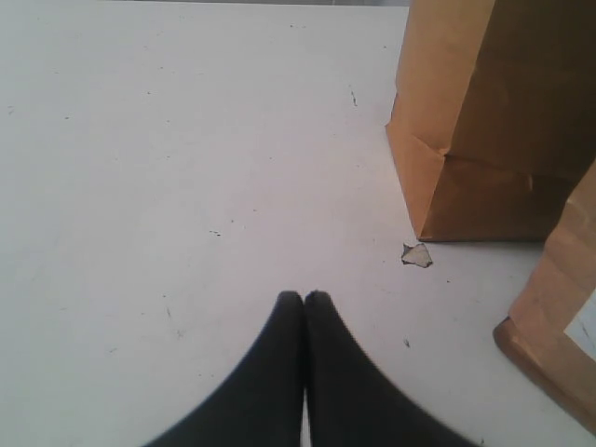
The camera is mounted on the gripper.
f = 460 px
What's the horizontal offset of the pouch located at column 559, row 308 from the tool tip in this view? 0.122 m to the right.
Still short of the pouch located at column 559, row 308 after the jaws advance 0.2 m straight ahead? No.
What's the depth to the small paper scrap located at column 416, row 256? About 0.313 m.
